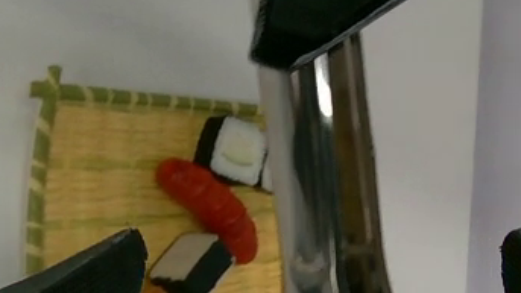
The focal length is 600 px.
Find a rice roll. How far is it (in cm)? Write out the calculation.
Pixel: (196, 261)
Edge pixels: (166, 292), (219, 240)
Apparent size = sqrt((219 - 166)**2 + (292 - 240)**2) = 74 px
Real size ~ 4.4 cm
Depth = focal length * real size / apparent size = 600 * 4.4 / 74 = 35.7 cm
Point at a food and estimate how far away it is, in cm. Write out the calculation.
Pixel: (189, 182)
Edge pixels: (198, 219), (228, 189)
Apparent size = sqrt((228 - 198)**2 + (219 - 189)**2) = 42 px
Real size ~ 2.7 cm
Depth = focal length * real size / apparent size = 600 * 2.7 / 42 = 38.6 cm
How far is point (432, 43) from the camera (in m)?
0.64
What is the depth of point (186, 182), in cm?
36.7
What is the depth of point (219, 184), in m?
0.38
